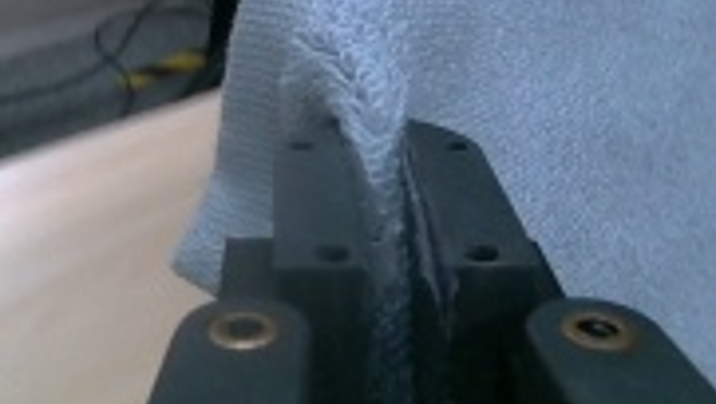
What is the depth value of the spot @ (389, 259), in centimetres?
10.2 cm.
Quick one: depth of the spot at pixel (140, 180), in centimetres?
48.1 cm.
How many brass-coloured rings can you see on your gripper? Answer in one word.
Two
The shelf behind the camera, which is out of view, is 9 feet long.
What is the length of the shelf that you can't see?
The shelf is 9 feet long.
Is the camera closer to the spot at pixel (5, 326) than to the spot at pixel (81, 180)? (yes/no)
Yes.
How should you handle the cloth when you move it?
Keep a firm grip on the fold and lift it slowly so the fabric doesn't slip or snag.
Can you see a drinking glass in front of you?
No, there is no drinking glass in view.
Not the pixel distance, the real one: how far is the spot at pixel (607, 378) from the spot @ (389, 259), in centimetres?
3.7 cm.
